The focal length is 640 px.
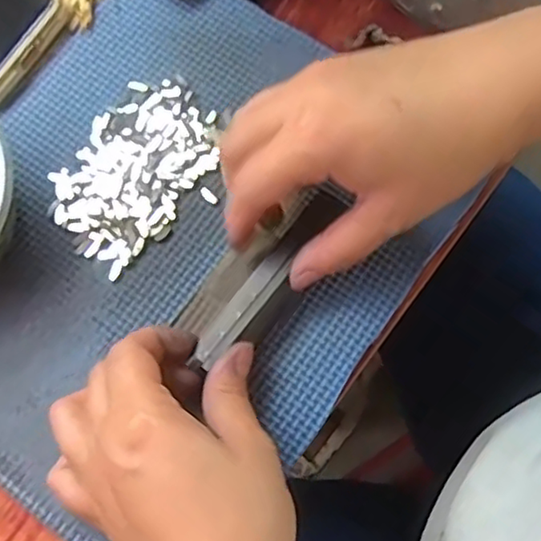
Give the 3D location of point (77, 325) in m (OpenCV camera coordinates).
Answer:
(-0.094, 0.028, 0.312)

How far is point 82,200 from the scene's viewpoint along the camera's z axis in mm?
330

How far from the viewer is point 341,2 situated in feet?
1.239

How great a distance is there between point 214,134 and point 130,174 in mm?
48

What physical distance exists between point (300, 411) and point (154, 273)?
0.326 feet

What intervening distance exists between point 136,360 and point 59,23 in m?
0.211

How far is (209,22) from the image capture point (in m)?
0.366

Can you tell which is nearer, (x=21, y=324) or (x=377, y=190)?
(x=377, y=190)

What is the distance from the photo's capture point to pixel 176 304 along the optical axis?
31.3 cm

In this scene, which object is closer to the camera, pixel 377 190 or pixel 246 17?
pixel 377 190

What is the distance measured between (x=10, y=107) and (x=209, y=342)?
0.585ft

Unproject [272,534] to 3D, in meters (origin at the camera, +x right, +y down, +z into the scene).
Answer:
(0.001, 0.097, 0.225)

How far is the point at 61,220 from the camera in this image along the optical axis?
1.082 feet

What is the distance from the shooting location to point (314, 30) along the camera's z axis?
379 millimetres

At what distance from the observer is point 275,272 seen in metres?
0.294

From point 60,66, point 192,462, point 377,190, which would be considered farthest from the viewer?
point 60,66

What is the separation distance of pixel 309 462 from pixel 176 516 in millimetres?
807

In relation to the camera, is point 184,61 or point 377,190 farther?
point 184,61

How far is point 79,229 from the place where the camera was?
1.072 ft

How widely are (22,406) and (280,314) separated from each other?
0.131 meters

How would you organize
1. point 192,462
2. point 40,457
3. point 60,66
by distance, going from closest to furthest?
point 192,462, point 40,457, point 60,66

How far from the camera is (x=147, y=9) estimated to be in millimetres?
369

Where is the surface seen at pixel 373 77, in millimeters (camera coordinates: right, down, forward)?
(38, -70, 241)
